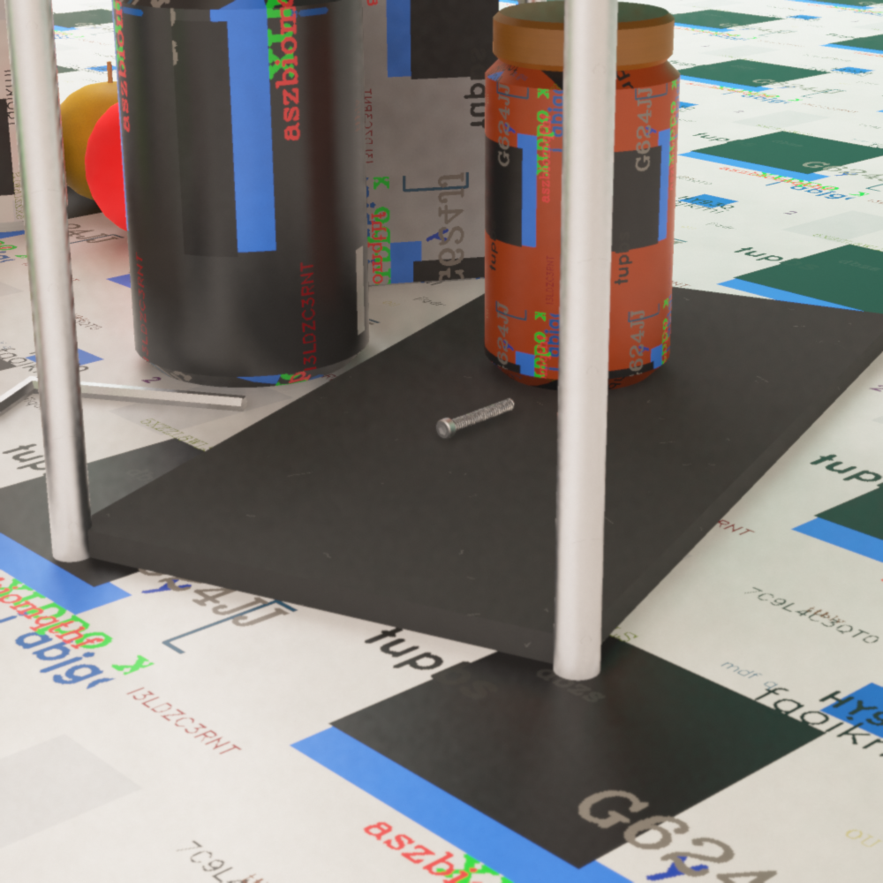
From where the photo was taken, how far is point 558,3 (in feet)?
2.04

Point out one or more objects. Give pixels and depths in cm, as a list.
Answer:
- hex key (132,396): 63.7 cm
- bolt (472,418): 58.7 cm

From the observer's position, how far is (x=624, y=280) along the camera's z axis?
0.60 m

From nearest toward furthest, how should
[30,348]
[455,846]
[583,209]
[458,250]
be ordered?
1. [455,846]
2. [583,209]
3. [30,348]
4. [458,250]

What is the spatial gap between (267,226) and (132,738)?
0.811 ft

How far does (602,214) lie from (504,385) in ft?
0.73

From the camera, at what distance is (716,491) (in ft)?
1.77

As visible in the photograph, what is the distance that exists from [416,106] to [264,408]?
177mm

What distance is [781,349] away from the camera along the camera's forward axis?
0.66 metres

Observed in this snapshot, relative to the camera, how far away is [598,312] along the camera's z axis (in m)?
0.42

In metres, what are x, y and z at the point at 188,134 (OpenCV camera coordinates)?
(-0.084, -0.102, 0.618)

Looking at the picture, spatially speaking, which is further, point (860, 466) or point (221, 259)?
point (221, 259)

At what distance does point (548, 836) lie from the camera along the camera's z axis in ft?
1.26

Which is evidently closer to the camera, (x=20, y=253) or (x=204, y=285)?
(x=204, y=285)

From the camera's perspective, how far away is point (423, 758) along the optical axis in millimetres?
415

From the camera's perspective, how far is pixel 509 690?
444 millimetres

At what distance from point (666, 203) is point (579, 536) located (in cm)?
20.3

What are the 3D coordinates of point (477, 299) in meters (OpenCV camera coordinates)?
(0.014, -0.055, 0.724)
